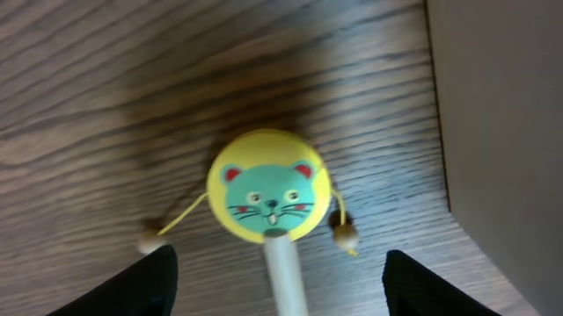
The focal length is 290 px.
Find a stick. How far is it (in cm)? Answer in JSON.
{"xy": [286, 276], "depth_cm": 12.8}
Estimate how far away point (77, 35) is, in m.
0.10
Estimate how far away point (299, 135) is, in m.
0.12
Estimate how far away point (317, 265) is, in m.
0.14
